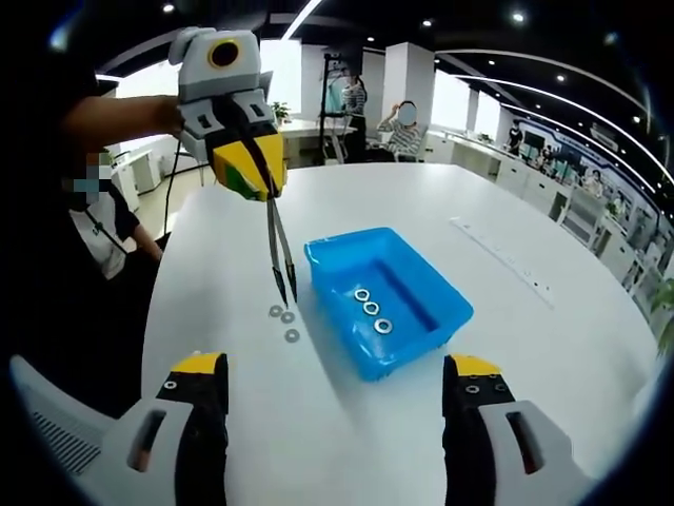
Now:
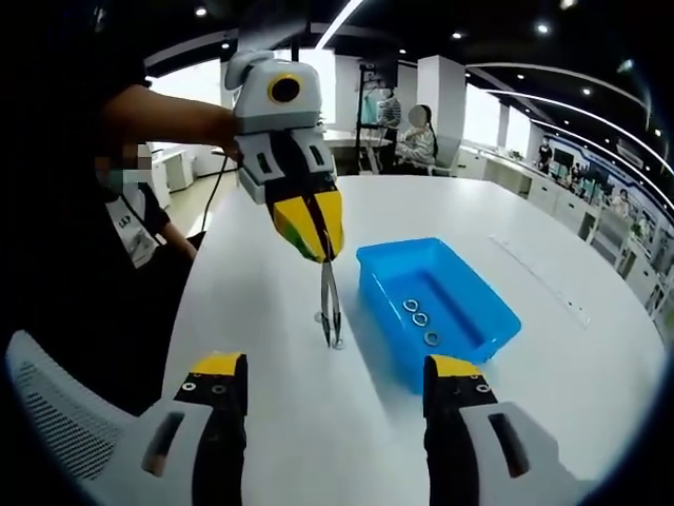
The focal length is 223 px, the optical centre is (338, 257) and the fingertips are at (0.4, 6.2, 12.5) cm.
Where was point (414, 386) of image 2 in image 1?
[365, 374]
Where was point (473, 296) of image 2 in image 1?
[424, 283]
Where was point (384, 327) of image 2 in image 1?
[336, 318]
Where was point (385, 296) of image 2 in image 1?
[337, 288]
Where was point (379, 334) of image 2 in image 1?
[330, 325]
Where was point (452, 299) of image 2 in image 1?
[405, 287]
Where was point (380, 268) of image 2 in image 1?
[331, 260]
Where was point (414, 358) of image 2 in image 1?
[364, 347]
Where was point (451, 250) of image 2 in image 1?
[402, 239]
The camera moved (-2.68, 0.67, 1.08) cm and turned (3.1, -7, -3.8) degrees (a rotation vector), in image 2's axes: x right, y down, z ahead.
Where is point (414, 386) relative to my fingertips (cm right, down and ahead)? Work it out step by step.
In image 1: (365, 374)
Lens distortion: too large to triangulate
Estimated depth ≈ 16.0 cm
Right of the camera ≈ 6.5 cm
Down from the camera ≈ 11.0 cm
Offset = (right, down, depth) - fingertips = (6.5, 11.0, 16.0) - (0.4, 6.2, 12.5) = (6.1, 4.8, 3.5) cm
Between the fingers? no
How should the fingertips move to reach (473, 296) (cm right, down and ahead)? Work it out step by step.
In image 1: (424, 283)
Lens distortion: too large to triangulate
Estimated depth ≈ 21.9 cm
Right of the camera ≈ 15.5 cm
Down from the camera ≈ 4.5 cm
Offset = (right, down, depth) - fingertips = (15.5, 4.5, 21.9) - (0.4, 6.2, 12.5) = (15.1, -1.7, 9.4) cm
Between the fingers? no
